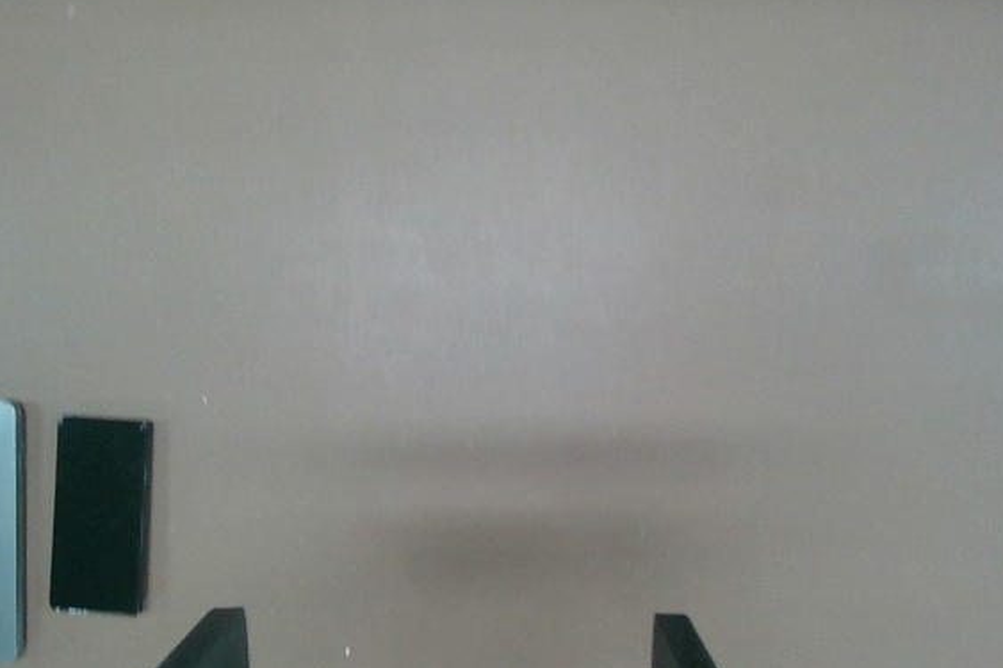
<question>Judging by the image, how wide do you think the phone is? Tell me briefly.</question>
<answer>Just about 7.5 centimeters.</answer>
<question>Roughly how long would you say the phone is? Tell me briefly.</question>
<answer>Probably 15.5 centimeters.</answer>
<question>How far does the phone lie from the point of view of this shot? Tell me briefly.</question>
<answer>That's 54.3 centimeters.</answer>
